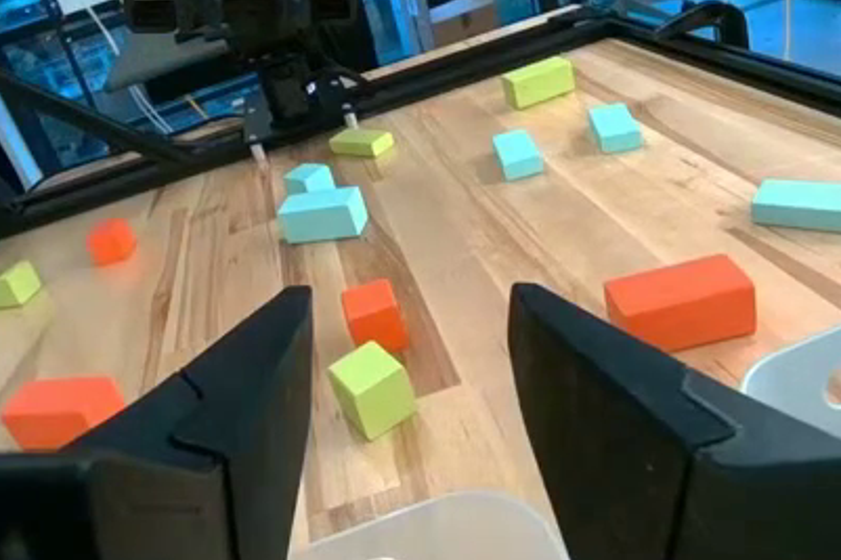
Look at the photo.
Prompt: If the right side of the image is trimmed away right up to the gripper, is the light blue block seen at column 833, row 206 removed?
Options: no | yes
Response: yes

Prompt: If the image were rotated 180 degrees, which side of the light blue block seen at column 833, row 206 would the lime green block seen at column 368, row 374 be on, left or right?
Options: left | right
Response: right

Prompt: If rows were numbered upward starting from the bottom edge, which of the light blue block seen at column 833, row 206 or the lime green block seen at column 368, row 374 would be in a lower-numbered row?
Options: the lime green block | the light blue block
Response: the lime green block

